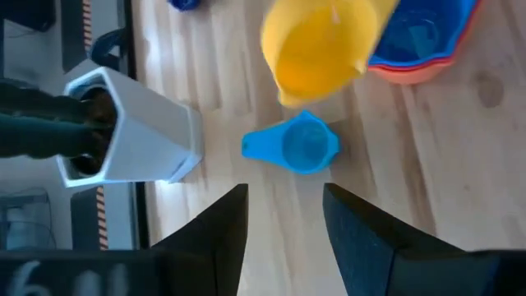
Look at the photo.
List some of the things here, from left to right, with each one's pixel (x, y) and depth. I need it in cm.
green cactus: [34, 123]; 23.7 cm
dark blue object: [99, 52]; 49.8 cm
white hexagonal plant pot: [154, 137]; 31.2 cm
yellow plastic cup: [312, 49]; 16.8 cm
dark blue object: [417, 32]; 24.9 cm

